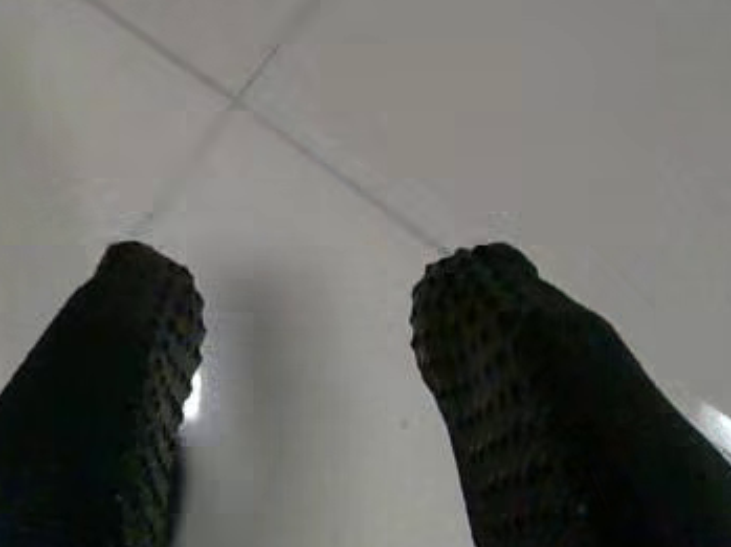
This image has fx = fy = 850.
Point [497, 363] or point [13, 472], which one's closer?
point [13, 472]

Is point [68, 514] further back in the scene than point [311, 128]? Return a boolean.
false

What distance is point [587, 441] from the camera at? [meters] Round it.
0.07 m

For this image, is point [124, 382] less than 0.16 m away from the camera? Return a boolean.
true

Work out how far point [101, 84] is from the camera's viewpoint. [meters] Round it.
0.60 m

